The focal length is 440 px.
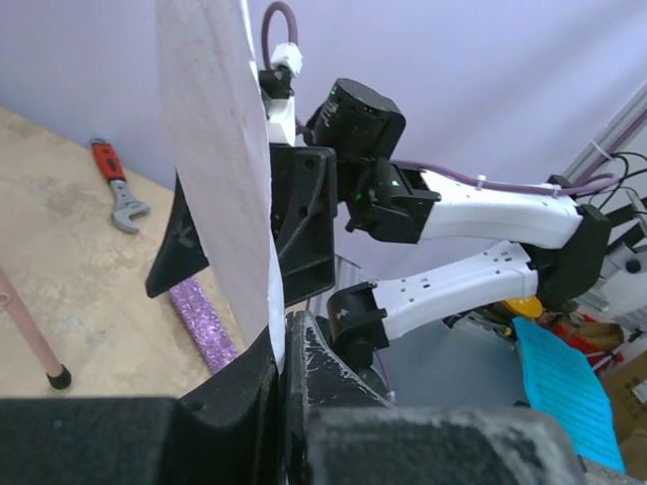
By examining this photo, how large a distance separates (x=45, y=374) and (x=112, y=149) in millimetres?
476

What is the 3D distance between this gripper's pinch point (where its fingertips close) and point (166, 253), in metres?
0.207

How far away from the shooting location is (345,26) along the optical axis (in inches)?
25.54

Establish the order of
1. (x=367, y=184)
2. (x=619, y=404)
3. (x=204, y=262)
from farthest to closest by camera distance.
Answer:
(x=619, y=404) > (x=367, y=184) > (x=204, y=262)

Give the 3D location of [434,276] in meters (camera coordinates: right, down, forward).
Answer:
(0.142, 0.044, 0.560)

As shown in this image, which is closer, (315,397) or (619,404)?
(315,397)

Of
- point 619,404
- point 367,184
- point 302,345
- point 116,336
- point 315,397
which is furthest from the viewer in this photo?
point 619,404

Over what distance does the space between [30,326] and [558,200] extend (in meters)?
0.546

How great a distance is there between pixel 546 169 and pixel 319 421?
811 millimetres

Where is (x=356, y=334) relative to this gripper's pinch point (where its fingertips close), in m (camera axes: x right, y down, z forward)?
(0.051, 0.088, 0.390)

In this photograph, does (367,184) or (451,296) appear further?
(451,296)

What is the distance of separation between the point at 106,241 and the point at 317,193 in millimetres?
455

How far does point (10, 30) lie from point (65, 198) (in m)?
0.310

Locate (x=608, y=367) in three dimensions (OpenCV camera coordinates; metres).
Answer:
(1.688, 0.740, 2.568)

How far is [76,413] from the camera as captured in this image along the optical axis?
0.033 metres

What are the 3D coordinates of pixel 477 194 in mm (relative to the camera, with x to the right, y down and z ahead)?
(160, -50, 454)

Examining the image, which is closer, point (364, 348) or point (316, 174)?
point (316, 174)

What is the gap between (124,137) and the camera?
78.1cm

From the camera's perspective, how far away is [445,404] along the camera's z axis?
705mm

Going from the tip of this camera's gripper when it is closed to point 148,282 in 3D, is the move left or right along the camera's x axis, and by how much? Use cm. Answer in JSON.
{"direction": "left", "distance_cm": 12.0}

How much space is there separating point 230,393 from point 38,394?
454 mm

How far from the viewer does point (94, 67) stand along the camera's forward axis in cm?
71.8

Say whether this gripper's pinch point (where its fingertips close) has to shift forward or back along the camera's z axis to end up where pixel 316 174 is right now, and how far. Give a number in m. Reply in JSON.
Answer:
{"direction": "forward", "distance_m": 0.142}

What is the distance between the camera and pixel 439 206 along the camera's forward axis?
42.9 centimetres

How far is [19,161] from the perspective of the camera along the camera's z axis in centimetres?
66.0

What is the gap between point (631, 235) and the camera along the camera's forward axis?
2.484 ft

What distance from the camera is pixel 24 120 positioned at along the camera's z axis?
73.7 centimetres
